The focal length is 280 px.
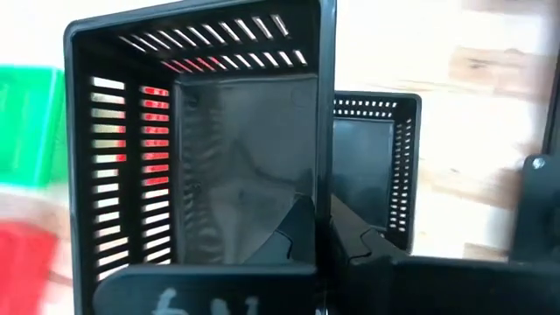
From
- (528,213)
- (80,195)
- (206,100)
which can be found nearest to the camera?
(80,195)

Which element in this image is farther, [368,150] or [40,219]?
[40,219]

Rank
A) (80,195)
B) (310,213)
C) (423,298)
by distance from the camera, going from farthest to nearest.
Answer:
(80,195), (310,213), (423,298)

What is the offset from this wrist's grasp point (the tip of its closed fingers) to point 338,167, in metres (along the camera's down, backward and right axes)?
(-0.008, -0.230, 0.057)

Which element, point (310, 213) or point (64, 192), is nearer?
point (310, 213)

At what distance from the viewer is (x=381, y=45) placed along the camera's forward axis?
355 millimetres

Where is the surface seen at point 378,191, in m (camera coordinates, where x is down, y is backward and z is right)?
(0.037, -0.330, 0.113)

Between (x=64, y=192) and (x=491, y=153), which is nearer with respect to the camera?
(x=491, y=153)

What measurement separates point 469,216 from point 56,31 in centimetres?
62.6

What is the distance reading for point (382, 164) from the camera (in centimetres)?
33.4

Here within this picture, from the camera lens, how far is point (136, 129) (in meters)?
0.160

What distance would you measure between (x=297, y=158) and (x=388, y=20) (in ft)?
0.964

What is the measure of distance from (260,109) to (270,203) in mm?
54

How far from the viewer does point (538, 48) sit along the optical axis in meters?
0.328

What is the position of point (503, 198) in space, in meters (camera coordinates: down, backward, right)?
(0.044, -0.317, 0.251)

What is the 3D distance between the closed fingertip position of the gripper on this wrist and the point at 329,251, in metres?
0.031

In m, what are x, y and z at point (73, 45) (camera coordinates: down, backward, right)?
(-0.053, -0.130, -0.097)

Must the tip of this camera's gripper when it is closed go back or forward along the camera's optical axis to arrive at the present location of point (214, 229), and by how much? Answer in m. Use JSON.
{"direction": "forward", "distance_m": 0.065}

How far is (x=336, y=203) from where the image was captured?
0.095 m

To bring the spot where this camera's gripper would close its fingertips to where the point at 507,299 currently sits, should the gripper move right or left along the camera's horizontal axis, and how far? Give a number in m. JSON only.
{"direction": "right", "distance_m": 0.017}

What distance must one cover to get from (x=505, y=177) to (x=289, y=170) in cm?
29.7

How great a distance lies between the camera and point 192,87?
0.178m

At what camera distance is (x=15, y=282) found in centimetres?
37.0

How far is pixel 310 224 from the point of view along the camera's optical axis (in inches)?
3.14

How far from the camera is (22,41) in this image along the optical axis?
0.437m

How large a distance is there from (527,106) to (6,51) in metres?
0.729

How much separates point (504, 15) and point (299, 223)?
414mm
